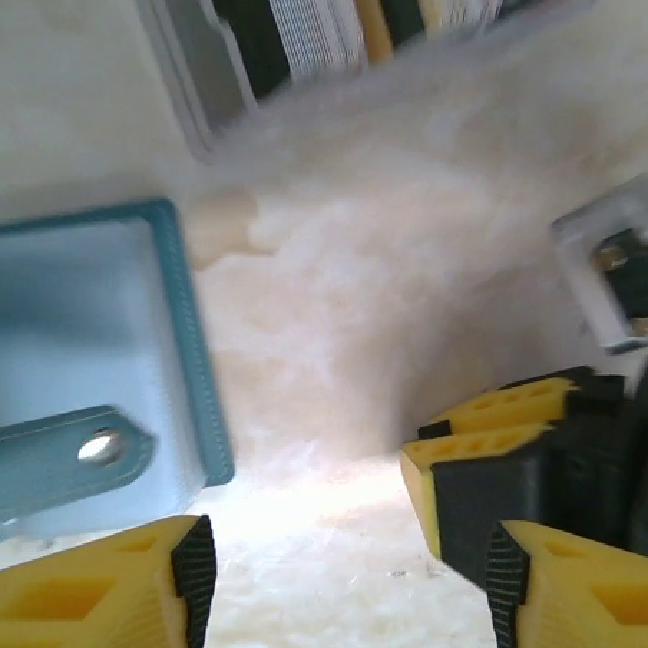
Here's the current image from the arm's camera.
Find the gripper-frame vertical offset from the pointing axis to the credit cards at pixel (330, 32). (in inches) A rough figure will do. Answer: For the arm to point straight at the credit cards at pixel (330, 32), its up/down shift in the gripper's own frame is 3 inches up.
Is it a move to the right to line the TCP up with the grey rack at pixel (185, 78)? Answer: No.
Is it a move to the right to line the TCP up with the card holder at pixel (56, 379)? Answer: No.
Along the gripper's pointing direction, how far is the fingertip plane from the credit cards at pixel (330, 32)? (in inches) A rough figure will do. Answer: For the fingertips to be even with the credit cards at pixel (330, 32), the arm must advance 4 inches.
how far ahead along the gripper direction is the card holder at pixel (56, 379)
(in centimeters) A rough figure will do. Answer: In the pointing direction, the distance still to close between the jaws and the card holder at pixel (56, 379) is 9 centimeters.
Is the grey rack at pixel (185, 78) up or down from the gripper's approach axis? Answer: To aim directly at the grey rack at pixel (185, 78), the end effector must shift, in its own frame, up.
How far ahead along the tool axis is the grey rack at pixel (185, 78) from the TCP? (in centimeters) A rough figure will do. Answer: The grey rack at pixel (185, 78) lies ahead of the gripper tips, along the gripper axis, by 14 centimeters.
